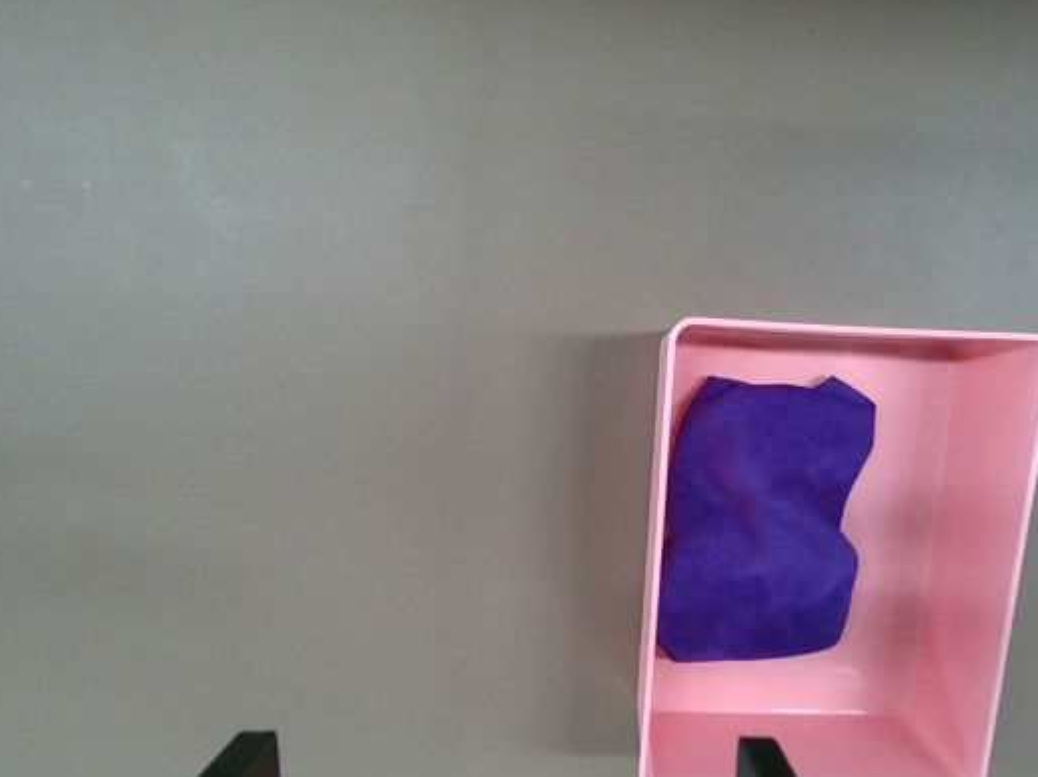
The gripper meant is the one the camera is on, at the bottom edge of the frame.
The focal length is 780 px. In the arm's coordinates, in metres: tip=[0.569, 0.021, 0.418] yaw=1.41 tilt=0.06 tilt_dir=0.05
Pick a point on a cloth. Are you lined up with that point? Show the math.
Cloth: pixel (770, 457)
Where the gripper would land: (541, 455)
Error right in the image ~ 0.165 m
Error up in the image ~ -0.001 m
Image right, in the arm's axes = (cos(yaw), sin(yaw)) = (cos(1.41), sin(1.41)) = (0.160, 0.987)
Image up, in the arm's axes = (-sin(yaw), cos(yaw)) = (-0.987, 0.160)
Move = error right * image right + error up * image up = 0.165 * (0.160, 0.987) + (-0.001) * (-0.987, 0.160) = (0.027, 0.163) m
New position = tip + move = (0.569, 0.021) + (0.027, 0.163) = (0.596, 0.184) m
Distance to move = sqrt(0.027**2 + 0.163**2) = 0.165 m
Lined up (within 0.02 m)? 0.165 >= 0.02, so no
